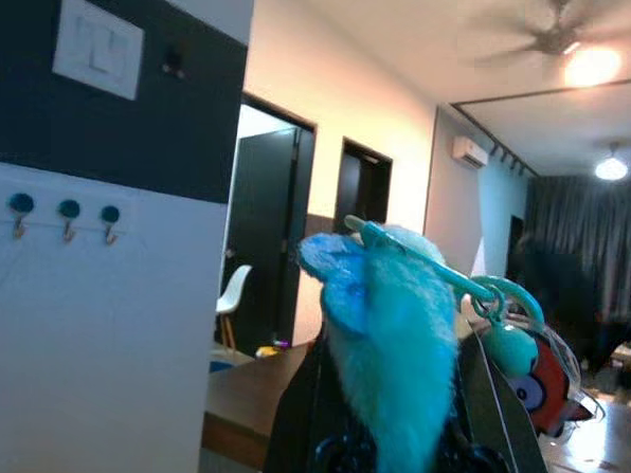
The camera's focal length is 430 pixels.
Is the spot at pixel <358, 287> nearer the camera than the spot at pixel <167, 95>, or is it the reverse? The spot at pixel <358, 287>
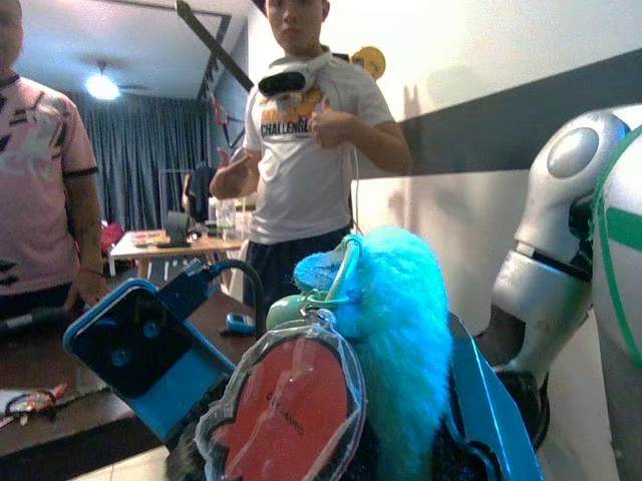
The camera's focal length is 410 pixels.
Is the spot at pixel <311, 28> nearer the camera than the spot at pixel <330, 375>, or is it the reverse? The spot at pixel <330, 375>
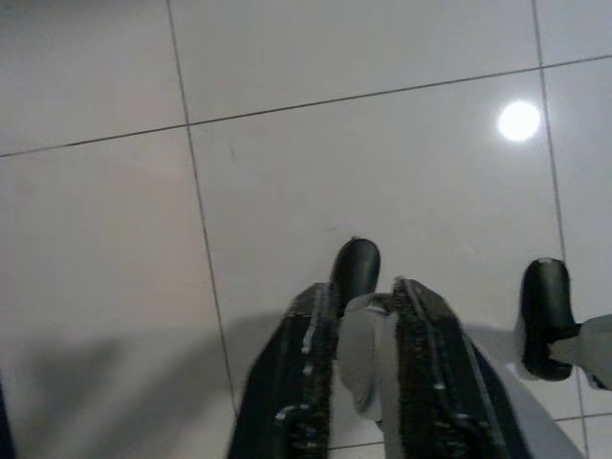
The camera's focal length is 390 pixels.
Is the spot at pixel <287, 234> nearer the camera than the spot at pixel <400, 348>, or is it the reverse? The spot at pixel <400, 348>
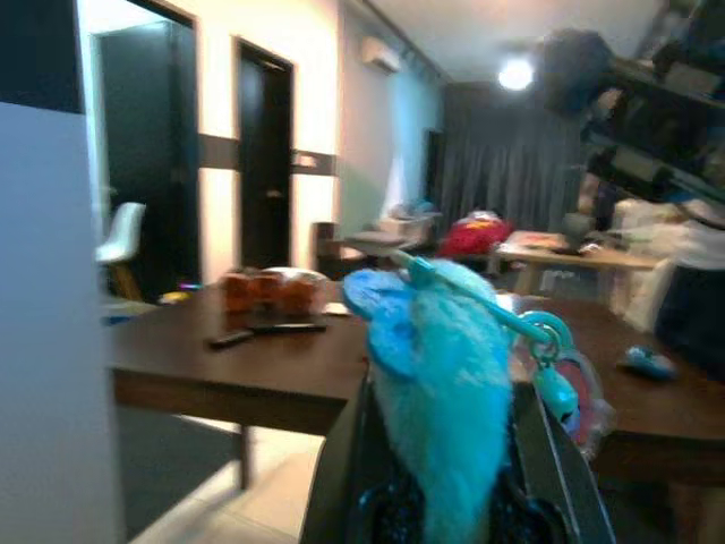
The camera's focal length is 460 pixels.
Is the spot at pixel <564, 515> nearer the camera than the spot at pixel <549, 340>, or is it the reverse? The spot at pixel <564, 515>
